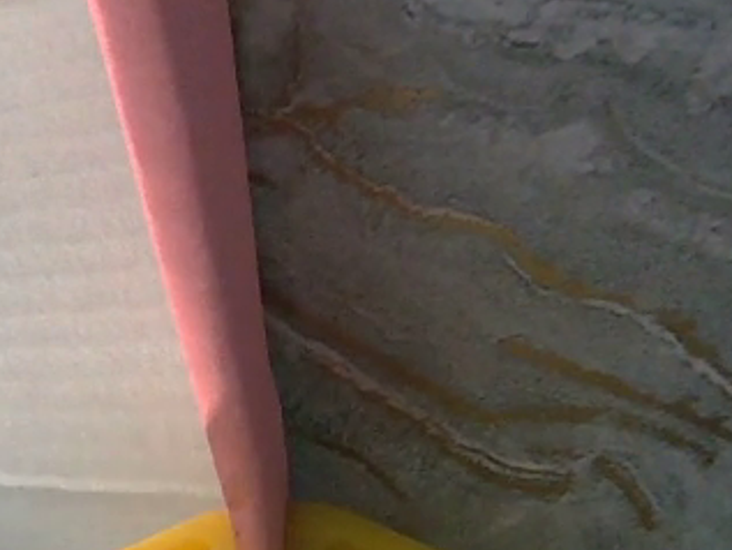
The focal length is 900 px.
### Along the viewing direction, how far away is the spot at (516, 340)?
9.3cm

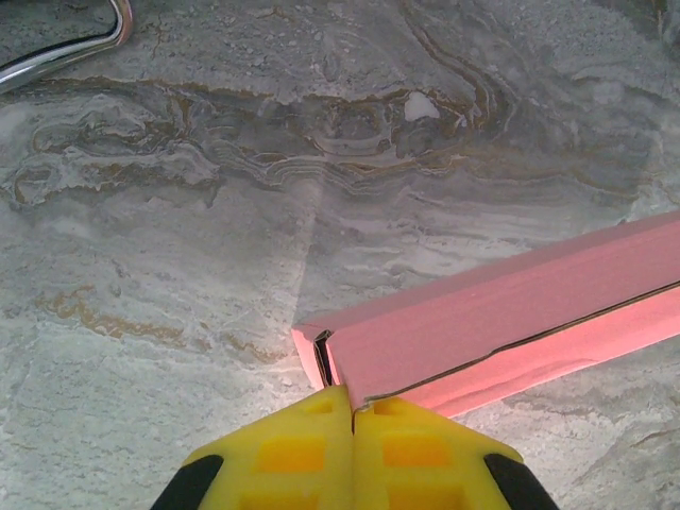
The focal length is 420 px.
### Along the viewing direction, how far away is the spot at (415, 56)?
25.1cm

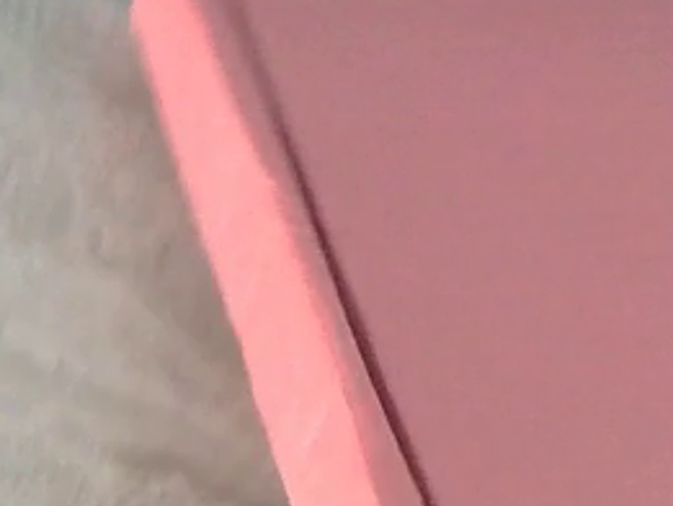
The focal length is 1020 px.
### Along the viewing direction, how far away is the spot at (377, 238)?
13.9cm

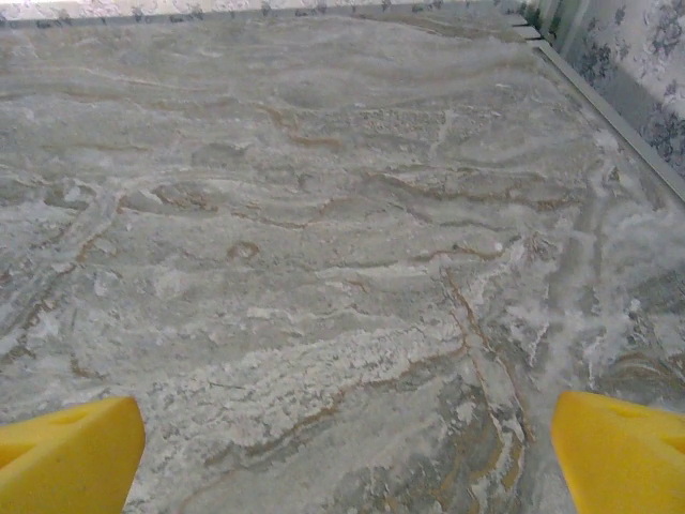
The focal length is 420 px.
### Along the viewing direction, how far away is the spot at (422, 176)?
23.8cm

